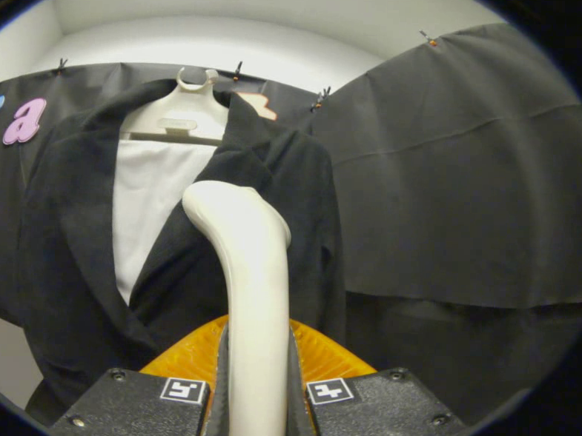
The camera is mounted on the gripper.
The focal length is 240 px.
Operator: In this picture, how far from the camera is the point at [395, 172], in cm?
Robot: Approx. 49.9 cm
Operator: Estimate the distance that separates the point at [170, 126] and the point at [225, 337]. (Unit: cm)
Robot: Approx. 21.7 cm
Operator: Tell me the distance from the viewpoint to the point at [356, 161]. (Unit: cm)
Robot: Approx. 60.7 cm
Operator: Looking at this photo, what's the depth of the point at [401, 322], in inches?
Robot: Approx. 16.2 in
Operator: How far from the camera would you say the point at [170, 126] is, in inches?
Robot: Approx. 7.9 in
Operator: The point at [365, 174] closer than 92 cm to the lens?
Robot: Yep
